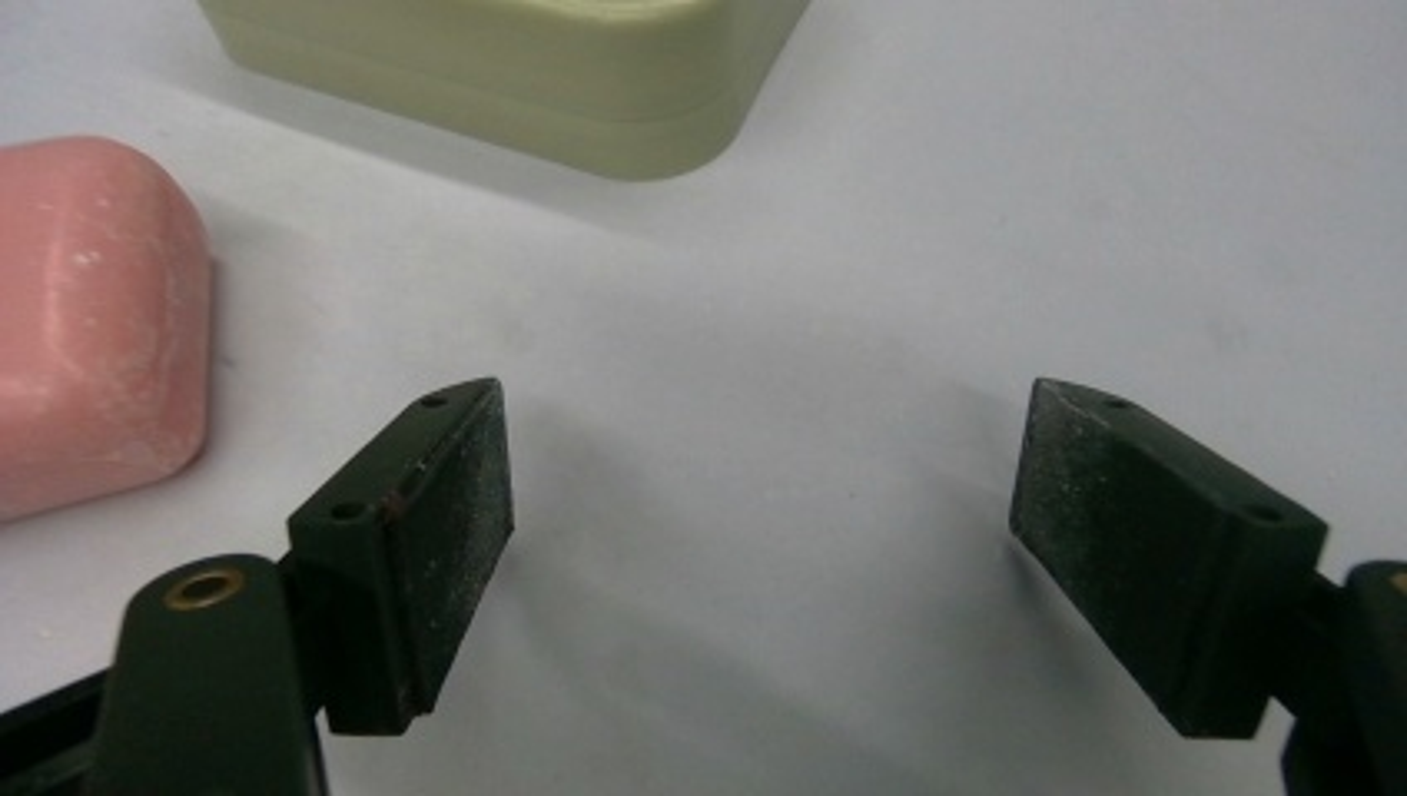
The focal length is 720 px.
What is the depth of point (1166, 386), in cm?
11.8
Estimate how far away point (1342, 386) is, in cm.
11.8
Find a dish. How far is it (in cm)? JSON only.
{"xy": [516, 67], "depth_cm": 12.6}
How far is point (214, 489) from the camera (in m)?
0.111
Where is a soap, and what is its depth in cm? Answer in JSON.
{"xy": [81, 316], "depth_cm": 9.5}
